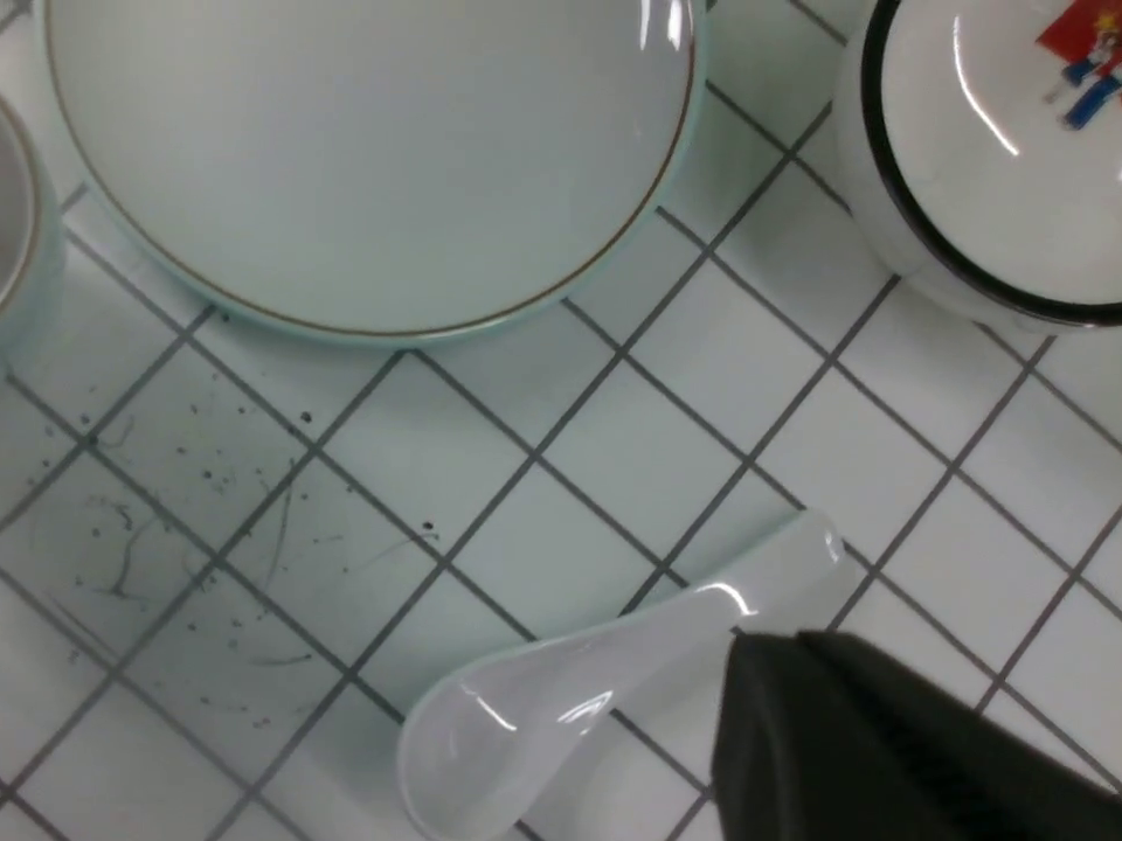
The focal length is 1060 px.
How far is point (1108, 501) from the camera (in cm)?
31.7
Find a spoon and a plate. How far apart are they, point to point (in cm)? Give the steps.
Spoon: at (507, 714), depth ~ 28.1 cm
Plate: at (376, 161), depth ~ 29.6 cm
Gap across the image ~ 15.5 cm
Depth gap = 29.6 - 28.1 = 1.5 cm
Distance = sqrt(gap across the image**2 + depth gap**2) = sqrt(15.5**2 + 1.5**2) = 15.6 cm
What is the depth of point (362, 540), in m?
0.290
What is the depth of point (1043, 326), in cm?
26.8
